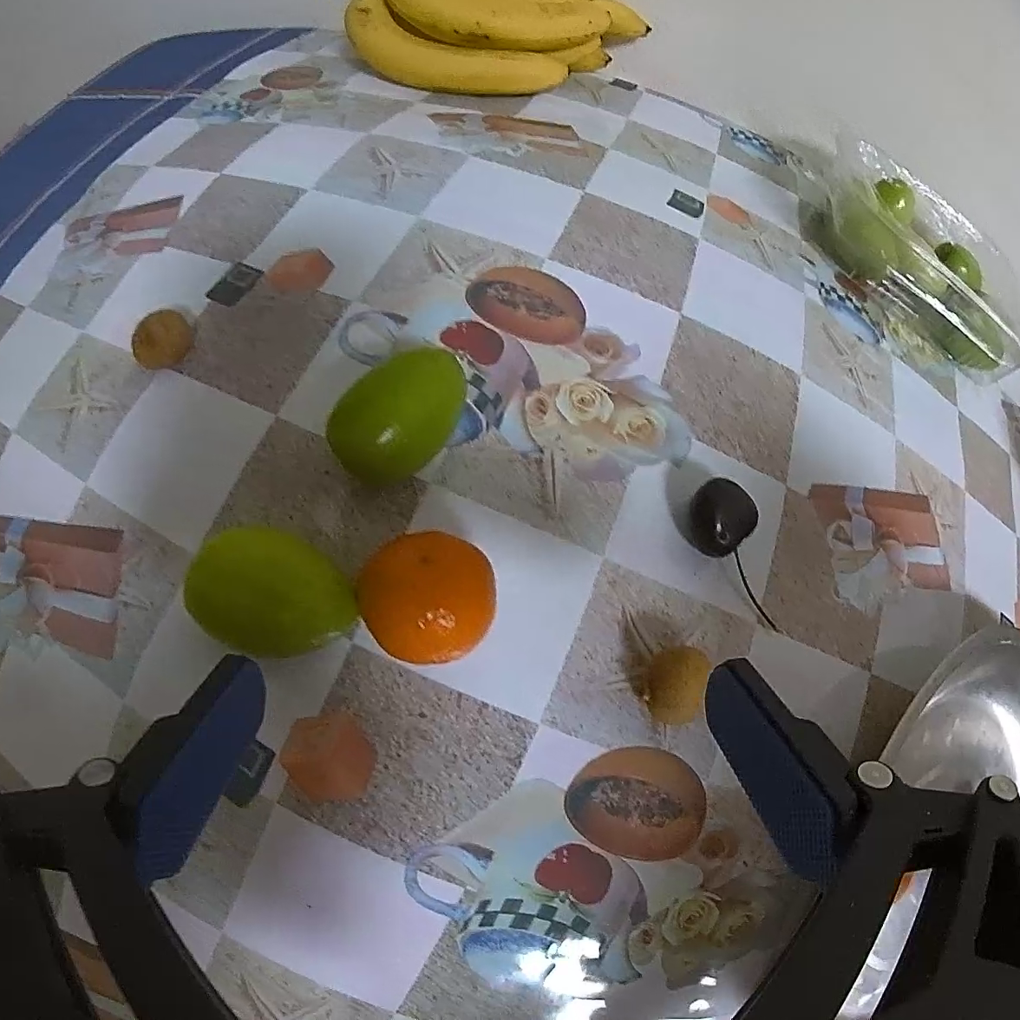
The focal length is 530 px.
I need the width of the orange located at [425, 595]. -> Roughly 3.9 centimeters
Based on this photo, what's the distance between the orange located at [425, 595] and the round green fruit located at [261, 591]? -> Roughly 4.7 centimeters
